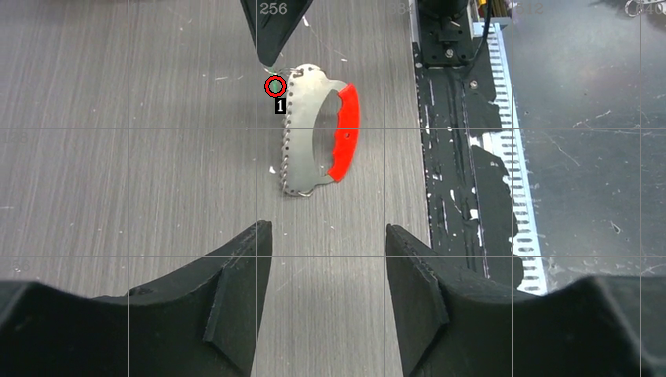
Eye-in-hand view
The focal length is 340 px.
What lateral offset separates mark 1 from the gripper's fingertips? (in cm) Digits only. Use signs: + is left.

7.5

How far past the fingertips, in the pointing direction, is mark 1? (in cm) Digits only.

31.8

